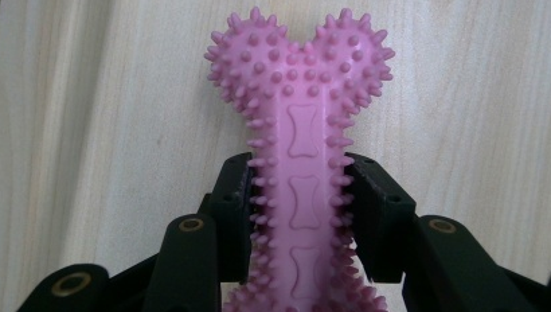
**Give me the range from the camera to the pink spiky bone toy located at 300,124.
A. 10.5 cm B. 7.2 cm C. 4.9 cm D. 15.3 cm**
B

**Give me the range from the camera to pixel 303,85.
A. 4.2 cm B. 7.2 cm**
B

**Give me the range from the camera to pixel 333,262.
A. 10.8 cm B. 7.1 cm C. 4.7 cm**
B

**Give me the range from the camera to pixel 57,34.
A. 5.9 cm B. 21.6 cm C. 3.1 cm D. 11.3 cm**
D

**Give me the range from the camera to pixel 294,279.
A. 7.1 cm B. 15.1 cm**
A

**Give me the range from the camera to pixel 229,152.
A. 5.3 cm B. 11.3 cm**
B

